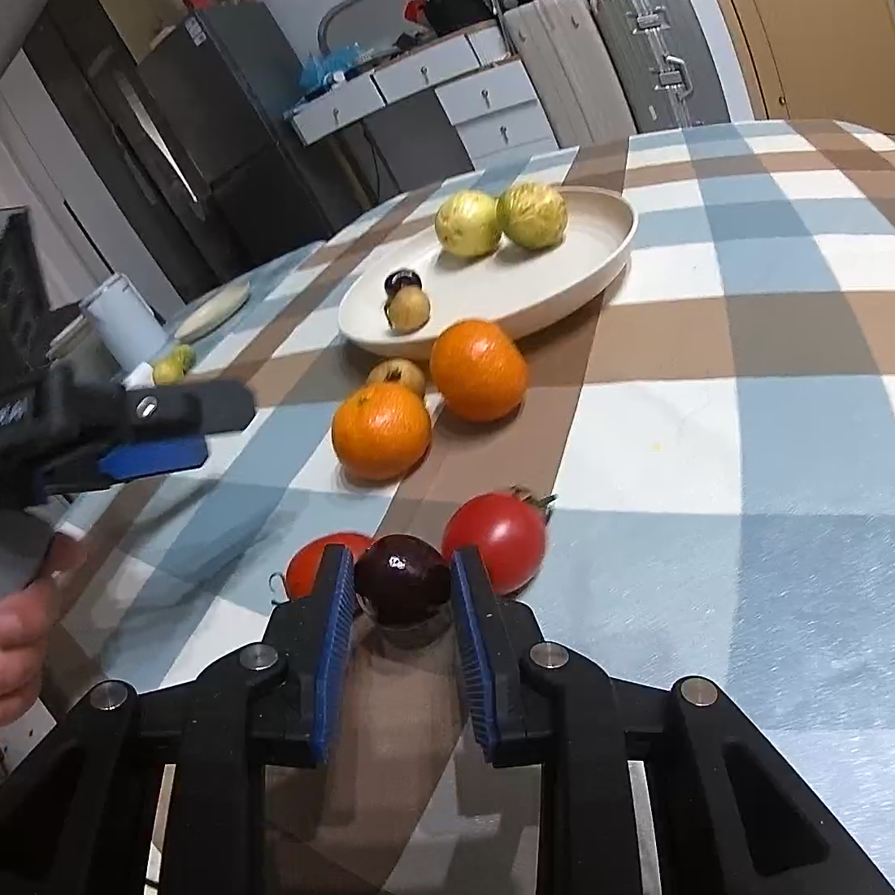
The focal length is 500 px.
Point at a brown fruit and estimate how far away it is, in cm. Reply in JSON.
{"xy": [397, 371], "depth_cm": 23.2}
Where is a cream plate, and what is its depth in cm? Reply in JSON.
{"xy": [604, 217], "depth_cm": 28.8}
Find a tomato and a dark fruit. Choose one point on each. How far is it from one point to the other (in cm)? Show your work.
Tomato: pixel (500, 522), depth ~ 13.7 cm
Dark fruit: pixel (401, 576), depth ~ 12.5 cm
Difference in the image plane ~ 3.0 cm
Depth difference = 13.7 - 12.5 = 1.2 cm
Total distance = sqrt(difference in the image plane**2 + depth difference**2) = sqrt(3.0**2 + 1.2**2) = 3.2 cm
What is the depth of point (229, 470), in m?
0.290
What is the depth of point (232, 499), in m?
0.263
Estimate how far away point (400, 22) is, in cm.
166.6
